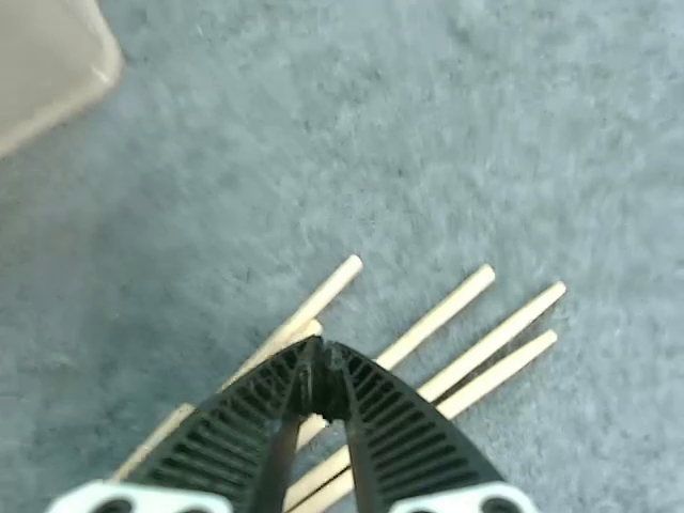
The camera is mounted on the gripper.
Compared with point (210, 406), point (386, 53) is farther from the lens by 96 mm.
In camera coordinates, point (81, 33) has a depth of 199 mm.
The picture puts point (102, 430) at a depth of 174 mm.
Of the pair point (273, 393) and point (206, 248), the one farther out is point (206, 248).
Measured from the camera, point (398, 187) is 178 mm away.
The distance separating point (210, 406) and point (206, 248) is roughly 98 mm.
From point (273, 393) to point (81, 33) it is 182 mm.
